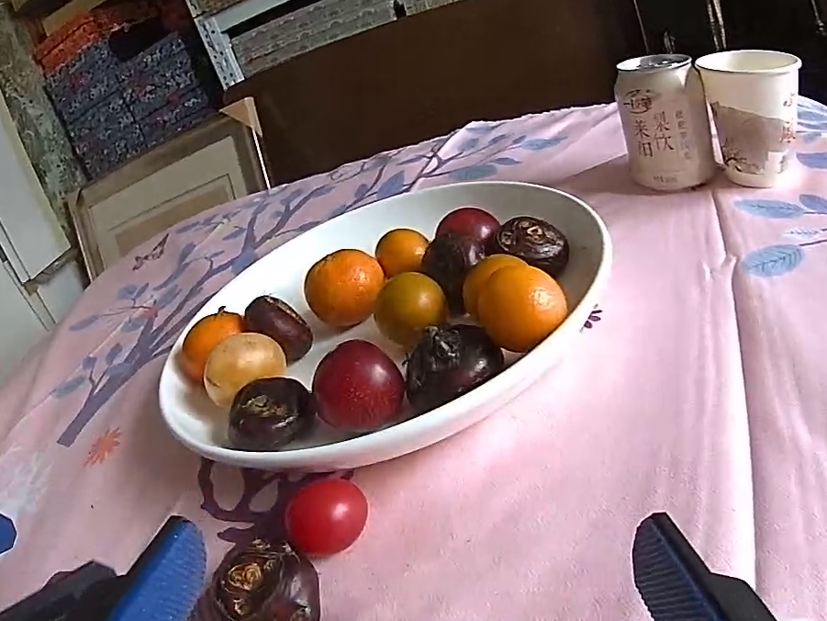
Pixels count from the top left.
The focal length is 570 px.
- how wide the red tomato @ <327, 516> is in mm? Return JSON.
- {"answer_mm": 33}
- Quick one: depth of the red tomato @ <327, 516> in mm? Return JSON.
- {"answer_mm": 200}
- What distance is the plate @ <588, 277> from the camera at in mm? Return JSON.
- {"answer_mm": 249}
